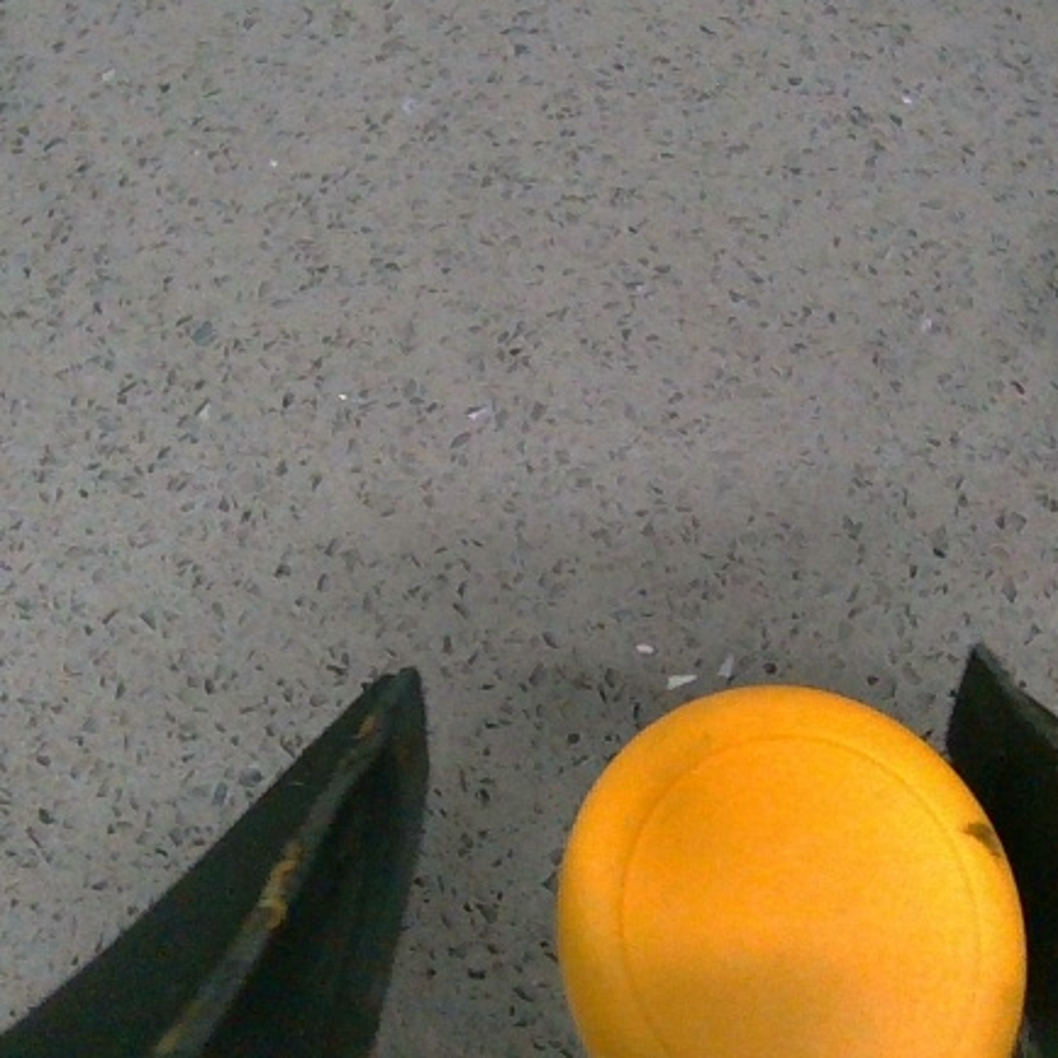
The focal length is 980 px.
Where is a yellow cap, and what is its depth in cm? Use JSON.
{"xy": [788, 881], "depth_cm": 7.5}
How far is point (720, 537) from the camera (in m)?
0.174
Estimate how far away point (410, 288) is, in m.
0.198
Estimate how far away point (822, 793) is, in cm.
7.9
